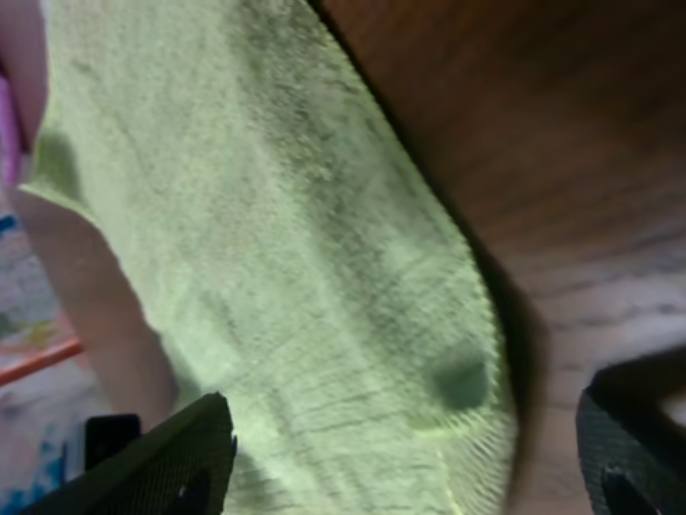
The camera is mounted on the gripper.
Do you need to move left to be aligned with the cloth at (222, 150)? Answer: Yes
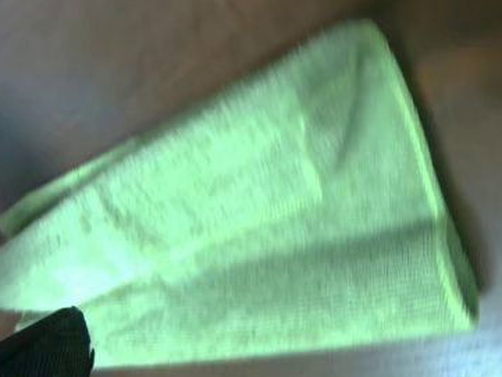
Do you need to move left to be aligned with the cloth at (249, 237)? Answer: Yes
